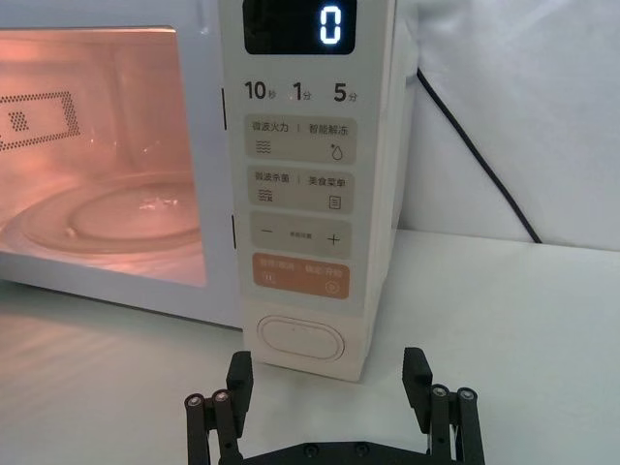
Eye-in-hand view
Sanity check: how long is the button at <302, 338> really? Tell me briefly.
About 5.7 cm.
What's the camera depth reading for the button at <302, 338>? Answer in a sentence.
I'd estimate 24.7 cm.
